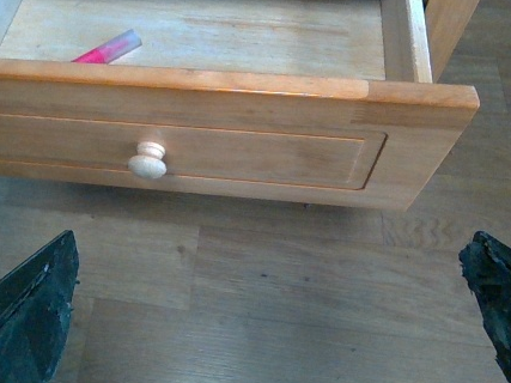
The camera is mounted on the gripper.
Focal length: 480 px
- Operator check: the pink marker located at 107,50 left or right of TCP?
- Left.
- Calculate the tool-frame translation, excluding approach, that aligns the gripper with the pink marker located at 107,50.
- 104 millimetres left and 64 millimetres down.
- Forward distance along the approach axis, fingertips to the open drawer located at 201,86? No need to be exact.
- Roughly 153 millimetres.
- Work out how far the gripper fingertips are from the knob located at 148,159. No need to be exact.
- Roughly 203 millimetres.
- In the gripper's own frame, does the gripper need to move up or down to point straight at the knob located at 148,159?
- Down.
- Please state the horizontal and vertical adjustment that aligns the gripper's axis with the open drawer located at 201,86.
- 20 millimetres left and 33 millimetres down.
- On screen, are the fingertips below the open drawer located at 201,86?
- Yes.
